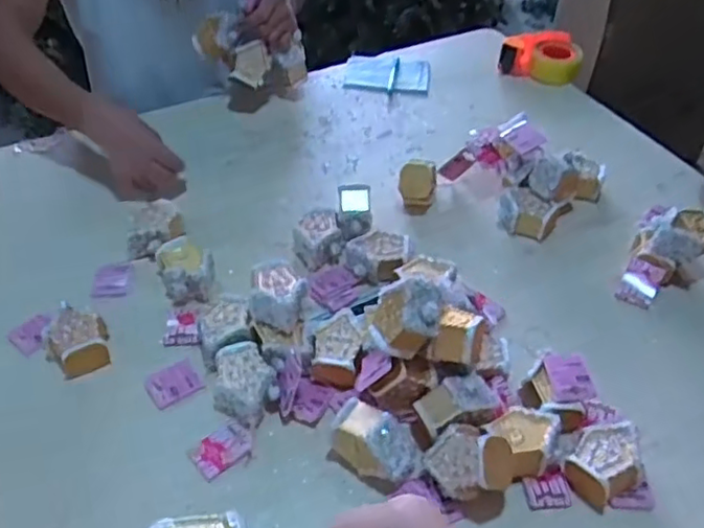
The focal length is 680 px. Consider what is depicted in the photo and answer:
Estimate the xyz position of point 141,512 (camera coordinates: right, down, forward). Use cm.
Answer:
(-21.3, 25.2, 68.5)

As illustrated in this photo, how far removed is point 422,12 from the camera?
2.694 m

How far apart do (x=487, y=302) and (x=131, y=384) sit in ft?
1.456

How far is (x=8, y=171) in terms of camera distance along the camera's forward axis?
1.089 metres

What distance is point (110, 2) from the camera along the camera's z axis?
1131mm

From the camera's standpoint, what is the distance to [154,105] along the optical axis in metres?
1.224

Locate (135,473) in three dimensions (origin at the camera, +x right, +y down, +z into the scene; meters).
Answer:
(-0.229, 0.221, 0.714)

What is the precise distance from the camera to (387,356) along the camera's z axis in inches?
28.09

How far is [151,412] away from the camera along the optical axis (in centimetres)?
76.3

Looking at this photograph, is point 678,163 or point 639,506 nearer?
point 639,506

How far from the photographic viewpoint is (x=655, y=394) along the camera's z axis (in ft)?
2.585

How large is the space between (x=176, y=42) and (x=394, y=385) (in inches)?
31.72

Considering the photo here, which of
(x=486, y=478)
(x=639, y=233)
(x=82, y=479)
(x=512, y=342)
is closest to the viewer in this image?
(x=486, y=478)

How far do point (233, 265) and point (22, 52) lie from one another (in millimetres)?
464

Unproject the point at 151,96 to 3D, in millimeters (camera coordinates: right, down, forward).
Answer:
(-362, -302, 1218)

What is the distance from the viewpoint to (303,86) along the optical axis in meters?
1.258

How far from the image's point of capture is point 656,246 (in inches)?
34.87

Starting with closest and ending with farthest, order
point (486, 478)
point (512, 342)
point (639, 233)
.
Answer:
point (486, 478)
point (512, 342)
point (639, 233)

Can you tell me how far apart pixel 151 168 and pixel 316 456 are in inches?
19.61

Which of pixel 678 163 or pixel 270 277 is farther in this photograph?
pixel 678 163

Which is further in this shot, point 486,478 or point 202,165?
point 202,165

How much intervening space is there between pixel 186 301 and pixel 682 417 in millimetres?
612

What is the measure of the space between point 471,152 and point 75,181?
640 millimetres
